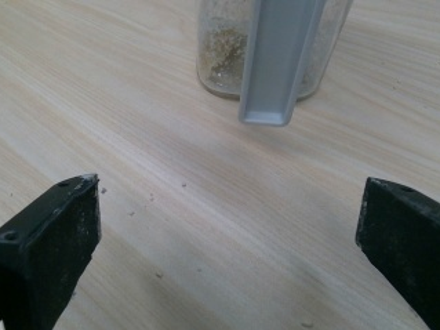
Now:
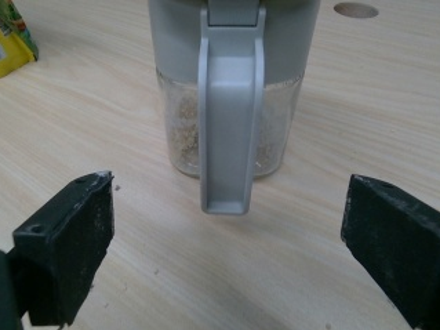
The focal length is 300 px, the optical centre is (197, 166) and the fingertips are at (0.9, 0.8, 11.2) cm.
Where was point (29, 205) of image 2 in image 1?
[49, 116]
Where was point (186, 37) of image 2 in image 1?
out of view
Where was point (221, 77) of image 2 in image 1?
out of view
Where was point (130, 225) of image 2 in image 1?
[155, 140]
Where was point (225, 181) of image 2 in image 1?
[268, 90]
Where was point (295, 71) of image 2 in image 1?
out of view
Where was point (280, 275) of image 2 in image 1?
[316, 195]
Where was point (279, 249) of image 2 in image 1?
[314, 170]
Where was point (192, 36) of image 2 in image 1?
out of view
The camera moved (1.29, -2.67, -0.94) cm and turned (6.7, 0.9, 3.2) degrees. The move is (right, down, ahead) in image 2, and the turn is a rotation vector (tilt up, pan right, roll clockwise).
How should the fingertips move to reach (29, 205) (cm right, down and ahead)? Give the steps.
Same point in image 1: (49, 116)
Lens distortion: small
With the camera's turn undone = (49, 116) rotated by (-6.7, -0.9, -3.2) degrees = (43, 160)
Parallax in y = 160 − 205 = -45 px
Pixels from centre = 160 − 166 = -6 px
Depth = (focal length × move down − pixels from centre × move ahead) / parallax = (300 × (-2.67) − (-6) × (-0.94)) / (-45) = (-801 − 5.64) / (-45) = -806.64 / (-45) = 17.9 cm
Right of the camera = (x − centre x) × depth / focal length = (29 − 197) × 17.9 / 300 = -10.0 cm
Down from the camera = (y − centre y) × depth / focal length = (205 − 166) × 17.9 / 300 = 2.3 cm
Offset = (right, down, depth) − fingertips = (-10.0, 2.3, 17.9) − (0.9, 0.8, 11.2) = (-10.9, 1.5, 6.7) cm
Between the fingers? no
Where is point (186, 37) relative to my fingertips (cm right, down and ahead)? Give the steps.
Same point in image 1: out of view, so can't triangulate
Depth by eye ≈ 11.9 cm
Right of the camera = (x − centre x) × depth / focal length = (186 − 197) × 11.9 / 300 = -0.4 cm
Down from the camera = (y − centre y) × depth / focal length = (37 − 166) × 11.9 / 300 = -5.1 cm
Offset = (right, down, depth) − fingertips = (-0.4, -5.1, 11.9) − (0.9, 0.8, 11.2) = (-1.3, -5.9, 0.7) cm
Between the fingers? no
